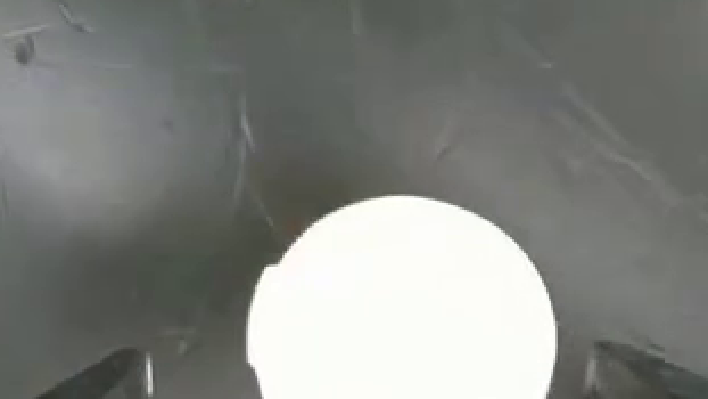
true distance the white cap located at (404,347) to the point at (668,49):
4.2 in
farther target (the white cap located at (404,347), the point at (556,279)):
the point at (556,279)
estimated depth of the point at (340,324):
4.4 in
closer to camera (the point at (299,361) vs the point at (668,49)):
the point at (299,361)
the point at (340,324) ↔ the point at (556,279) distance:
3.2 in
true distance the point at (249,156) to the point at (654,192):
3.7 in
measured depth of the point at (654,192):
7.0 in
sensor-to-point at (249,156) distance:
6.8 in
